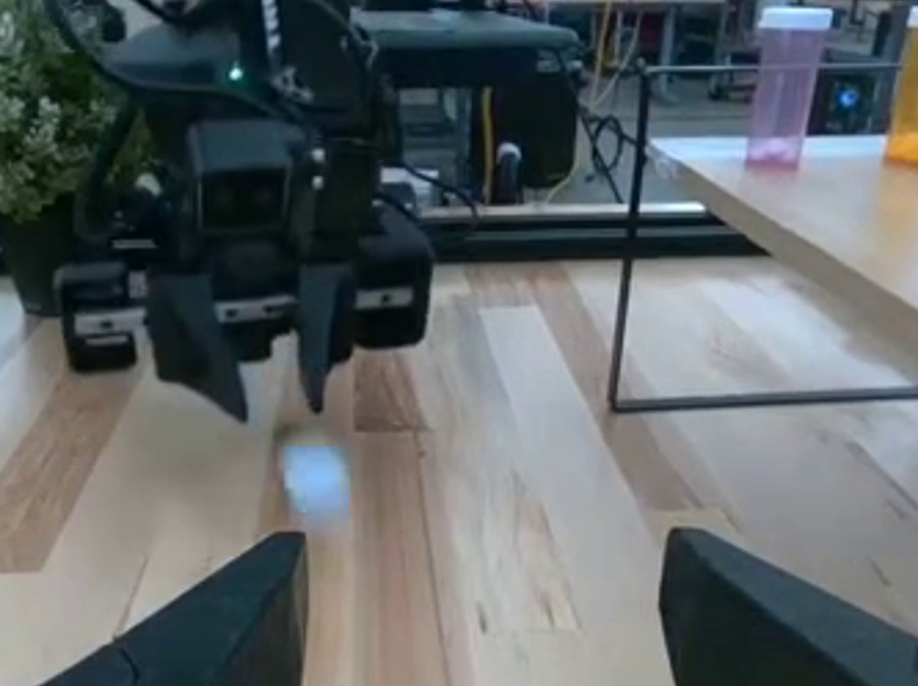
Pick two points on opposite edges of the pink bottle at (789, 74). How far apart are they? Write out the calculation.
Physical size ≈ 6.2 cm
Edges: (781, 164), (796, 8)
Size in pixels = √((796 − 781)² + (164 − 8)²) = 157 px
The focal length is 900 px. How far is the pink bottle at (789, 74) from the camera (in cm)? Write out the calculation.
Distance from the camera = focal length × physical size ÷ size in pixels = 900 × 6.2 ÷ 157 = 35.5 cm
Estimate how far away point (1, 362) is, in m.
0.570
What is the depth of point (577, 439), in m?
0.474
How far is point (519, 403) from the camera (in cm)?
51.1
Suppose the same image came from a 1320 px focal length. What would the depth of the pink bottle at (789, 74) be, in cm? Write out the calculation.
Distance from the camera = focal length × physical size ÷ size in pixels = 1320 × 6.2 ÷ 157 = 52.1 cm
